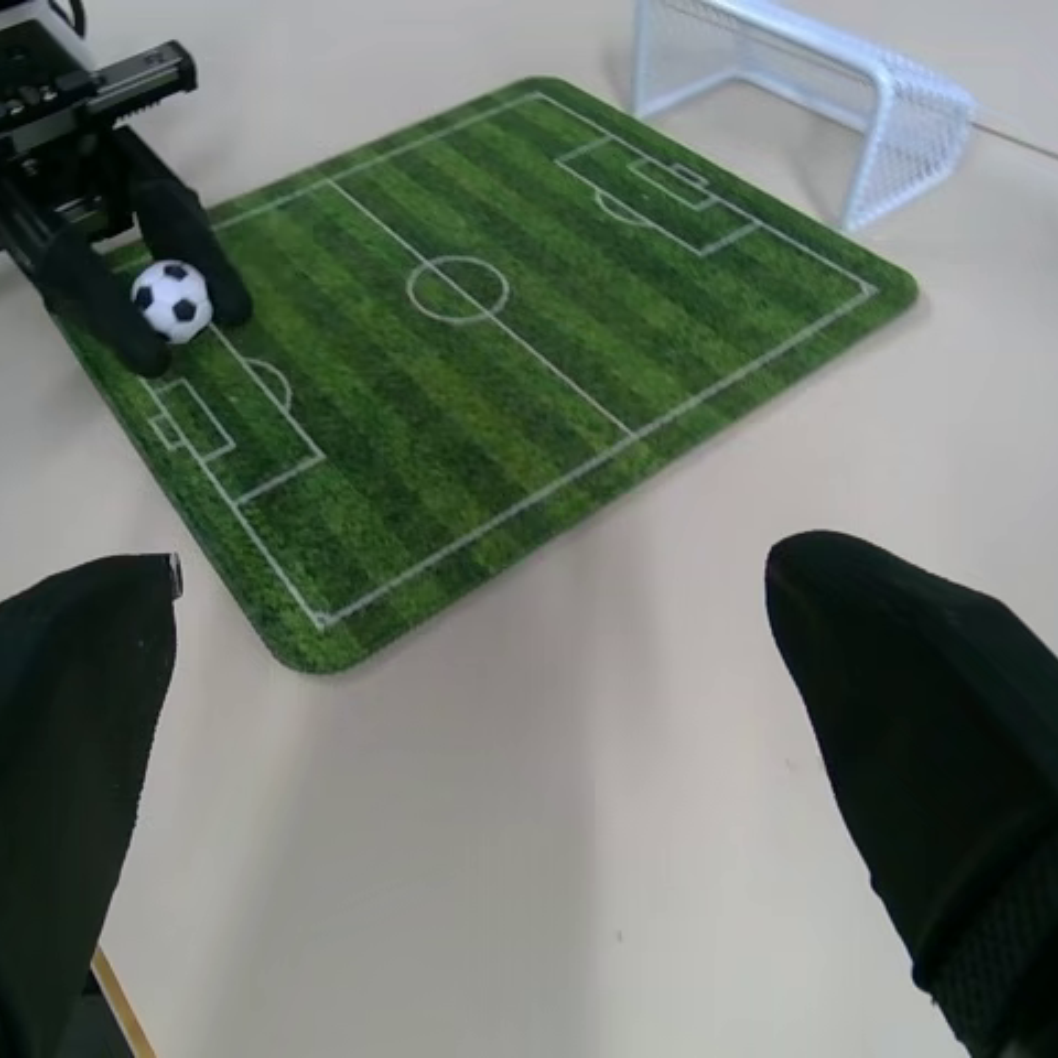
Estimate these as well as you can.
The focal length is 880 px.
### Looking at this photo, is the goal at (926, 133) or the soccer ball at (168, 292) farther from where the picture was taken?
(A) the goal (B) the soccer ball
A

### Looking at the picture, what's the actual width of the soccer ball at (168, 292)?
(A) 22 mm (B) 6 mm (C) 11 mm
A

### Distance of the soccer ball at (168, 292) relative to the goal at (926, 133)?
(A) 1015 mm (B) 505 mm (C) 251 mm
C

